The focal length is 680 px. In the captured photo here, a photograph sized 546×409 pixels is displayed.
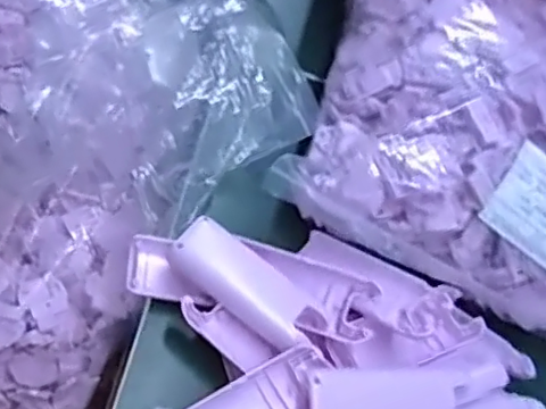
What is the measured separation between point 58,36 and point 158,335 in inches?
11.17

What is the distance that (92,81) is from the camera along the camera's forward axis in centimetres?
56.9

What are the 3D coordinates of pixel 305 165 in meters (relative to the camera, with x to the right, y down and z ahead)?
(0.019, -0.025, 0.474)

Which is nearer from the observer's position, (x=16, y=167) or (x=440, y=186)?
(x=440, y=186)

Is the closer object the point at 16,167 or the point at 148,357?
the point at 148,357

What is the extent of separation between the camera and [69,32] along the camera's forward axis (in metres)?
0.572

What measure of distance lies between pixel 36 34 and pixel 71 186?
0.131m

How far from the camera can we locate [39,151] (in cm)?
55.9

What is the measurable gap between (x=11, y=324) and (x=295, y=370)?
0.714 feet

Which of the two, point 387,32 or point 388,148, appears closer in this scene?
point 388,148

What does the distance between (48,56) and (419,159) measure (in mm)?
307

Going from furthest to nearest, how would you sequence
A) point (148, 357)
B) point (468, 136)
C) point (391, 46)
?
point (391, 46) → point (468, 136) → point (148, 357)

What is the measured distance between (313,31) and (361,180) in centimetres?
22.8

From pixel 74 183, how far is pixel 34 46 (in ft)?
0.384

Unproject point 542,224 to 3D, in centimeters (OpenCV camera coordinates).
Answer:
(16.6, 1.6, 47.5)

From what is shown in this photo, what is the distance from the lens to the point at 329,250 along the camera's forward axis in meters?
0.486

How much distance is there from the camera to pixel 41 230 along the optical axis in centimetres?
54.2

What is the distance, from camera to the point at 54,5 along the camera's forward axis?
0.581 m

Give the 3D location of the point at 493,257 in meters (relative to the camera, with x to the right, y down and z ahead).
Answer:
(0.142, 0.038, 0.486)

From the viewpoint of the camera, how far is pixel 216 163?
1.614 ft

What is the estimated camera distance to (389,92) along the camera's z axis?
0.501 m

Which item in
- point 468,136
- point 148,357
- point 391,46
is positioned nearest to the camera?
point 148,357
